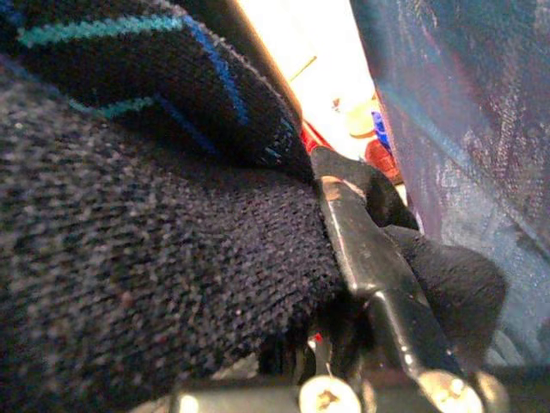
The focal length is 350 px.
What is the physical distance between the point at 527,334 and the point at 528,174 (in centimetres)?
16.8

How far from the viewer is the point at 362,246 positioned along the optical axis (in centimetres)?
6.0

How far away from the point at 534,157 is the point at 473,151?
59 mm

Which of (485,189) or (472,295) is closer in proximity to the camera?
(472,295)

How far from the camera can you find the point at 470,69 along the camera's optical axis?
0.179 m

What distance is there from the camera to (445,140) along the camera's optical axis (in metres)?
0.260

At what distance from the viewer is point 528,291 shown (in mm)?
240

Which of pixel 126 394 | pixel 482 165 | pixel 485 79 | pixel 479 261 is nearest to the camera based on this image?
pixel 126 394

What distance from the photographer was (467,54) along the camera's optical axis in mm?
176

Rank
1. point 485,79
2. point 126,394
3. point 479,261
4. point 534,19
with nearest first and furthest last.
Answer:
point 126,394 < point 479,261 < point 534,19 < point 485,79

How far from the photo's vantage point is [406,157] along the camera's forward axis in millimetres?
397

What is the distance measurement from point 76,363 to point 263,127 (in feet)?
0.174

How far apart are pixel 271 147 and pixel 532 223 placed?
0.196 meters

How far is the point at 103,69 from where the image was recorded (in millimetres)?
55

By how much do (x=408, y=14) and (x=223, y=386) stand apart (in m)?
0.237

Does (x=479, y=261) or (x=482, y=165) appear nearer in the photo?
(x=479, y=261)

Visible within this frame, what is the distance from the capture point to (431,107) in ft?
0.837

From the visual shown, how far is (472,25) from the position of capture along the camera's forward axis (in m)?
0.160

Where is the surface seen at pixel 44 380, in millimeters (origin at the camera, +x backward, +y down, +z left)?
(-57, 29, 38)

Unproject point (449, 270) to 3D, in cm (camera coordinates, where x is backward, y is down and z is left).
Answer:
(-7.8, 1.5, -3.9)

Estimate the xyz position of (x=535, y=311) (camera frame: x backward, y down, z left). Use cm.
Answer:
(-24.4, 7.6, -18.4)

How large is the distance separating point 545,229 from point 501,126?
6.1cm
